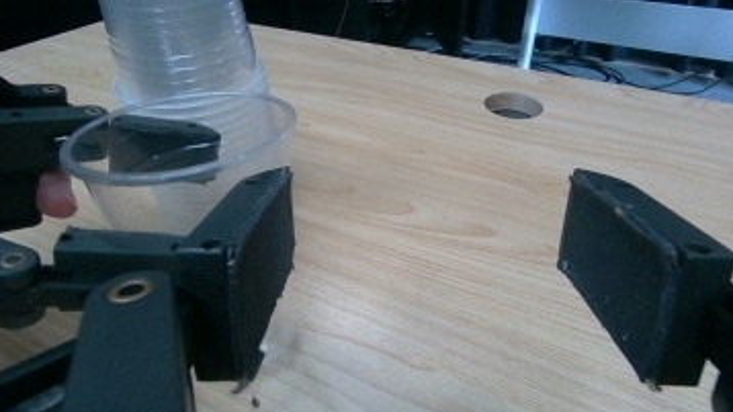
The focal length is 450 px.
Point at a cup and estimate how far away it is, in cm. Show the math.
Location: (166, 154)
Opposite edges: (99, 204), (260, 94)
Size in pixels = sqrt((260 - 99)^2 + (204 - 94)^2) = 195 px
True size ≈ 7.1 cm
Depth = focal length * true size / size in pixels = 450 * 7.1 / 195 = 16.4 cm
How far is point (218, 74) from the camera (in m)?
0.19
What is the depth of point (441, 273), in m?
0.23
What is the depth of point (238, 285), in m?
0.07
